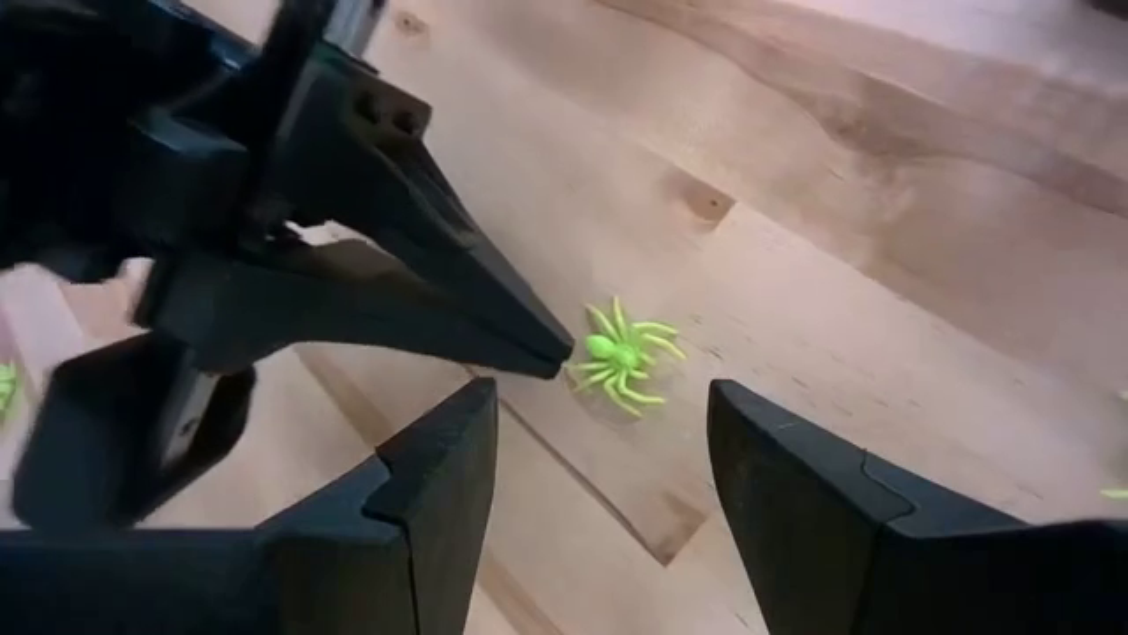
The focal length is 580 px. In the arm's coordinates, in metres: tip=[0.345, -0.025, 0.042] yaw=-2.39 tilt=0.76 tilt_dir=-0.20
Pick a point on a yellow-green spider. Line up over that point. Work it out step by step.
Yellow-green spider: at (621, 362)
Where the gripper would land: (687, 421)
Offset right in the image: about -0.018 m
Offset up in the image: about 0.016 m
Image right, in the arm's axes = (cos(yaw), sin(yaw)) = (cos(-2.39), sin(-2.39)) = (-0.731, -0.683)
Image up, in the arm's axes = (-sin(yaw), cos(yaw)) = (0.683, -0.731)
Move = offset right * image right + offset up * image up = -0.018 * (-0.731, -0.683) + 0.016 * (0.683, -0.731) = (0.024, 0.001) m
Target = tip + move = (0.345, -0.025) + (0.024, 0.001) = (0.369, -0.024) m
Length of the move = sqrt(0.024^2 + 0.001^2) = 0.024 m
Already lined up (within 0.02 m)? 0.024 >= 0.02, so no
